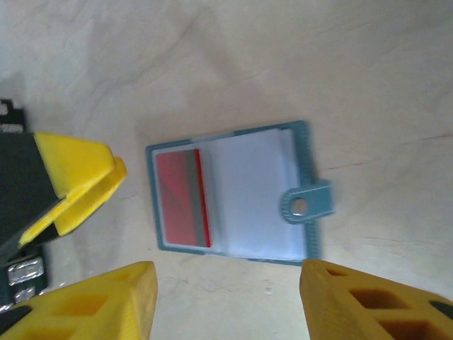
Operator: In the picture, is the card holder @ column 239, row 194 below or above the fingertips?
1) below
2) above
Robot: 2
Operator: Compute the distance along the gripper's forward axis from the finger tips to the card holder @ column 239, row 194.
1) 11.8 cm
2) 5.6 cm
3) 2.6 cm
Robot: 1
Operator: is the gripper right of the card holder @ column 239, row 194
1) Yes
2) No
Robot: 2
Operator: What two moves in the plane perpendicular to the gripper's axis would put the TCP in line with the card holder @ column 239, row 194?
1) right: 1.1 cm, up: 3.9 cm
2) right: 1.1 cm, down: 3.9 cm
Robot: 2
